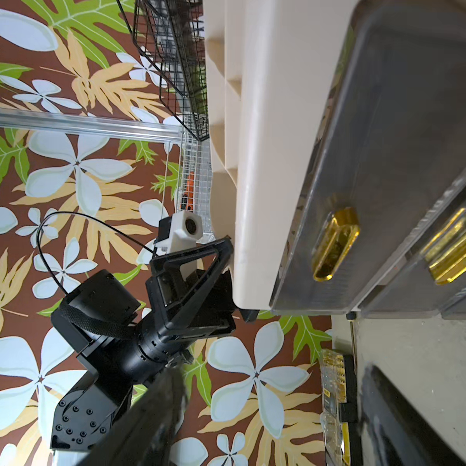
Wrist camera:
Operator: how far left-right is the gold handle at (x=341, y=228) relative to the hand
Measure in cm. A rough figure will do.
Robot: 3cm to the right
Operator: What is the depth gap between the gripper fingertips and the gold handle at (x=341, y=228), along the approach direction only (cm)? A rough figure will do.
Robot: About 4cm
Operator: How much do I need to move up or down, in my own frame, to center the gripper on the gold handle at (x=341, y=228) (cm)? A rough figure will do.
Robot: 4cm up
